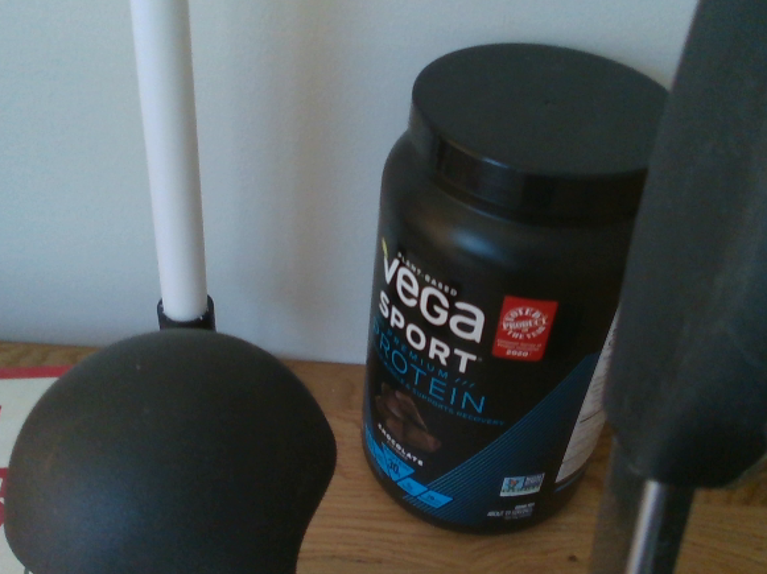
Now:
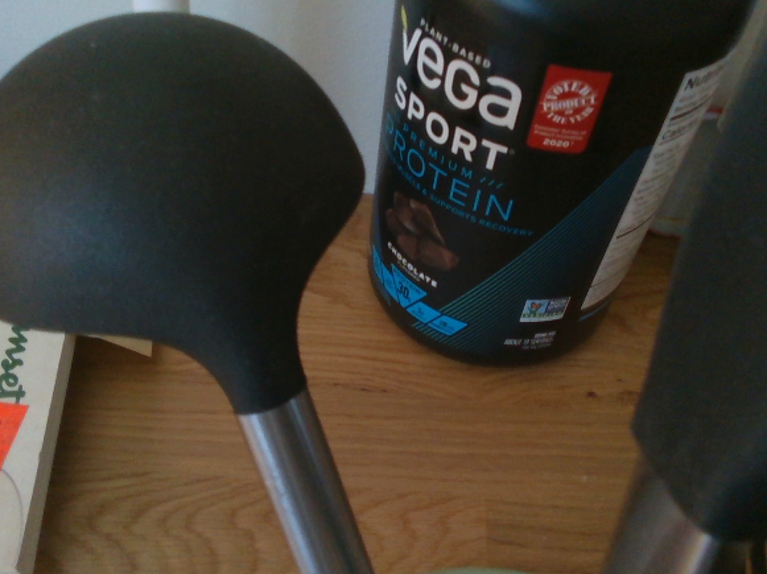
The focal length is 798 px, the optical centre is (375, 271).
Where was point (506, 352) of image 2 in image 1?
[490, 522]
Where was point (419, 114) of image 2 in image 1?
[400, 324]
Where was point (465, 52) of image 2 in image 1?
[435, 282]
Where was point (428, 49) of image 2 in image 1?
[405, 276]
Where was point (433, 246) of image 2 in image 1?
[418, 431]
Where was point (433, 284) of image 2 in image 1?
[420, 463]
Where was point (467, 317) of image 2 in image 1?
[452, 492]
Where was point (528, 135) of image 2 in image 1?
[493, 347]
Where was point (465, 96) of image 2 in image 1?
[437, 315]
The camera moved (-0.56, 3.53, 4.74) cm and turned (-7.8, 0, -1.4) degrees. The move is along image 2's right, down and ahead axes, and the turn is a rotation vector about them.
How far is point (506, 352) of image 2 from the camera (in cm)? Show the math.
In image 1: (490, 522)
Lens distortion: small
Corrected for the turn = (490, 522) rotated by (7.8, 0, 1.4) degrees = (482, 409)
Shift in y = 409 - 352 = 57 px
Pixels from centre = 409 - 271 = 138 px
Depth = (focal length * move down - pixels from centre * move ahead) / shift = (798 * 3.53 - 138 * 4.74) / 57 = (2816.94 - 654.12) / 57 = 2162.82 / 57 = 37.9 cm
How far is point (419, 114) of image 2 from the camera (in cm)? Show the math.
In image 1: (400, 324)
Lens distortion: small
Corrected for the turn = (400, 324) rotated by (7.8, 0, 1.4) degrees = (400, 216)
Shift in y = 216 - 114 = 102 px
Pixels from centre = 216 - 271 = -55 px
Depth = (focal length * move down - pixels from centre * move ahead) / shift = (798 * 3.53 - (-55) * 4.74) / 102 = (2816.94 - (-260.7)) / 102 = 3077.64 / 102 = 30.2 cm
